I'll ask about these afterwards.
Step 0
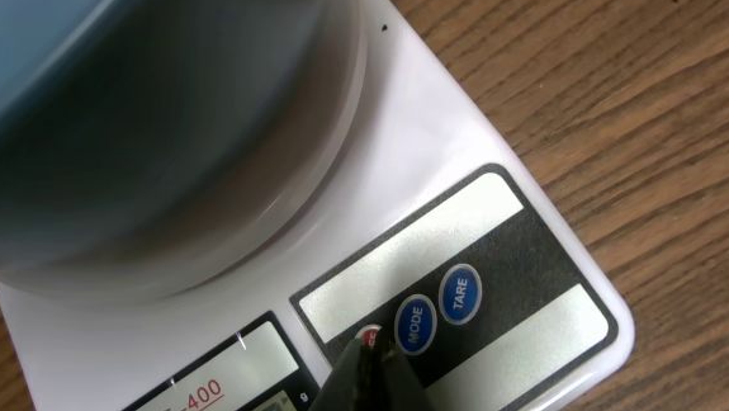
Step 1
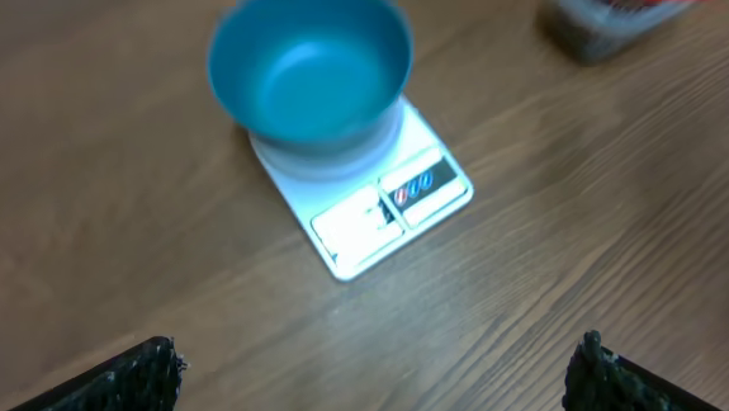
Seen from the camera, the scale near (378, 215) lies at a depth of 37.4 cm.
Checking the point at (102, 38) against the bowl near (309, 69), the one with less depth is the bowl near (309, 69).
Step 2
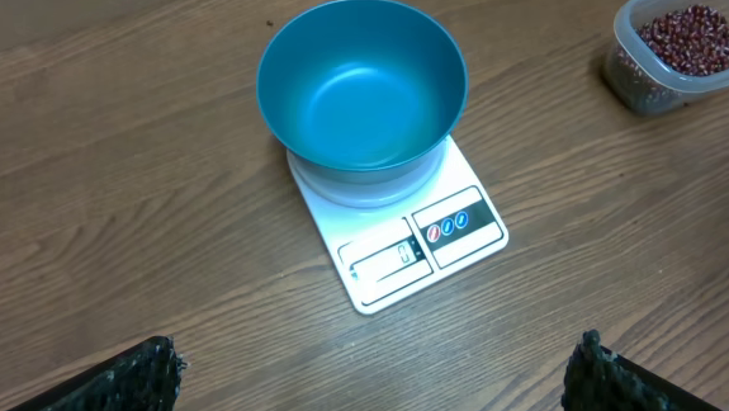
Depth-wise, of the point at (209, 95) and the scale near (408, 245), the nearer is the scale near (408, 245).
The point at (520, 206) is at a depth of 39.1 cm.
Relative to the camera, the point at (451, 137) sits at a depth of 42.3 cm.
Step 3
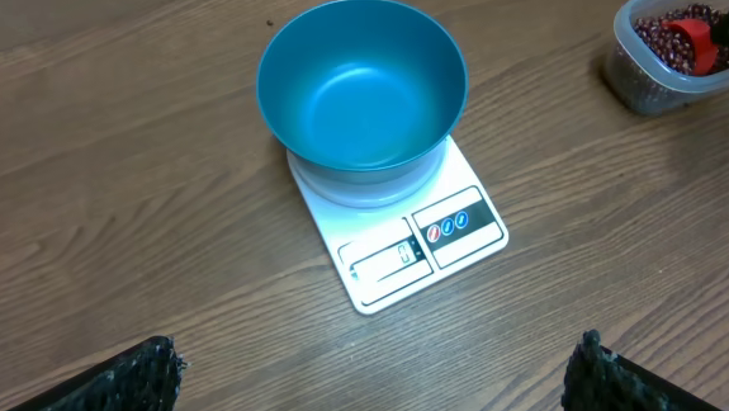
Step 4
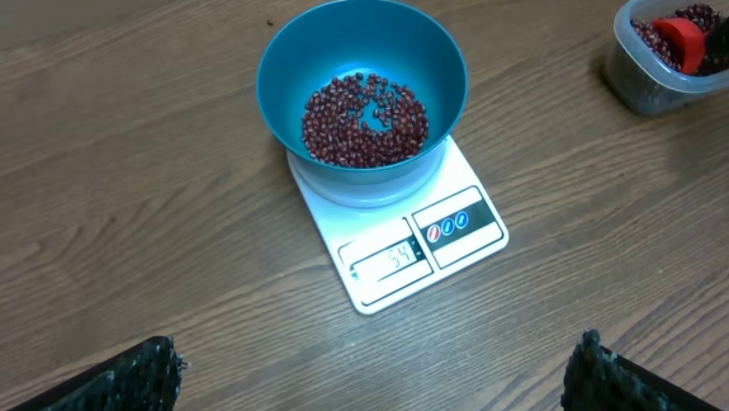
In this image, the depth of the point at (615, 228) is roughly 37.9 cm.
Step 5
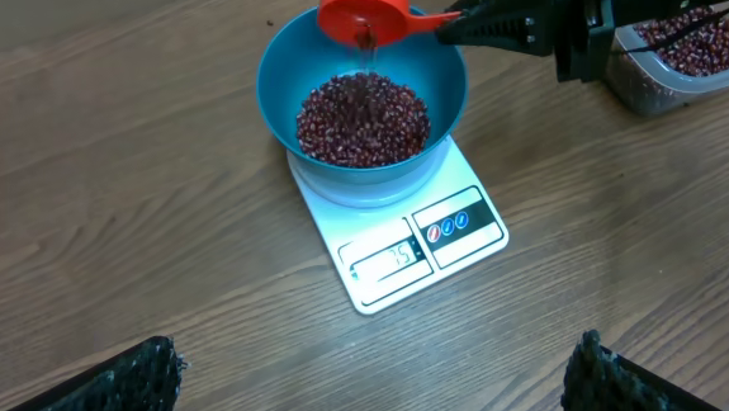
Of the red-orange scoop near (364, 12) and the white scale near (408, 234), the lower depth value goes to the red-orange scoop.
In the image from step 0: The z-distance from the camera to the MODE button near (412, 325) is 10.7 cm.
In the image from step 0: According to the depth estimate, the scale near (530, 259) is 10.6 cm from the camera.
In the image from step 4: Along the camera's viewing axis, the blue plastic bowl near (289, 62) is 36.2 cm out.
